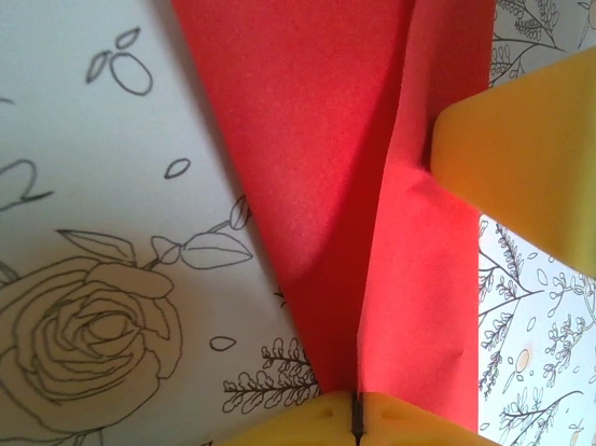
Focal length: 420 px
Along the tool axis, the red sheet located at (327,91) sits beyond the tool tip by 1 cm.
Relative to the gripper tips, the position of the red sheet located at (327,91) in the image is higher.
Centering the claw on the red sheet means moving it 1 cm left and 7 cm up.
